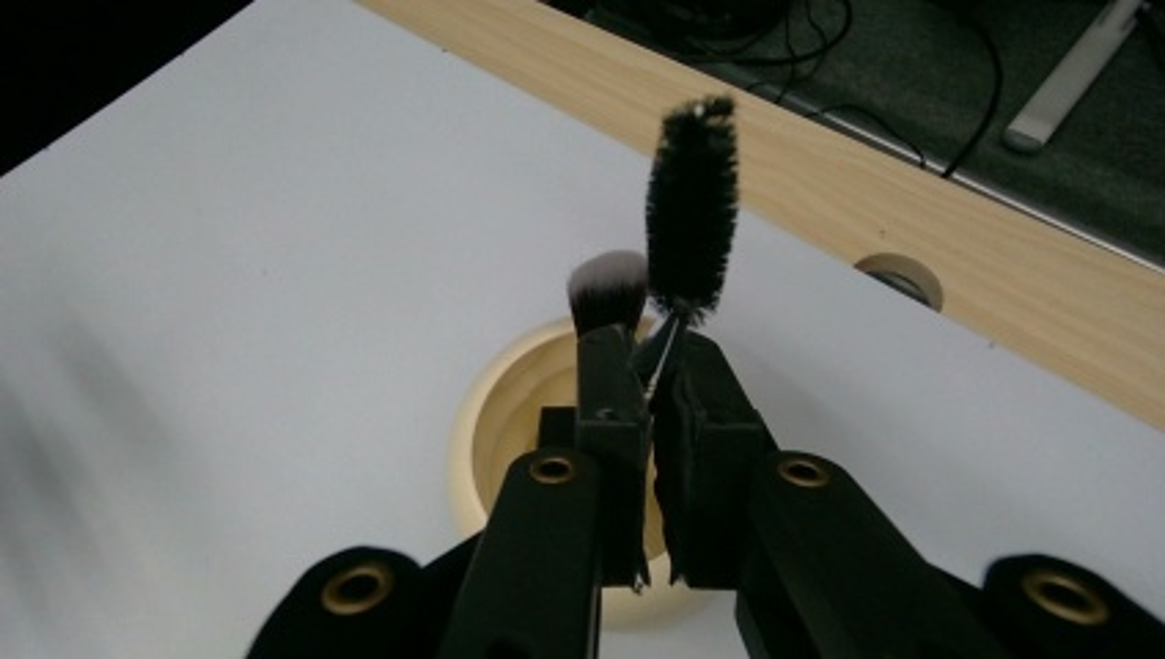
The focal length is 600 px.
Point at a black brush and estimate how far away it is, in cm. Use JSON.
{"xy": [693, 171], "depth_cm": 8.4}
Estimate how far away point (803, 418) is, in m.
0.271
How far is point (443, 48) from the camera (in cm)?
47.3
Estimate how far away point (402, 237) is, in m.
0.359
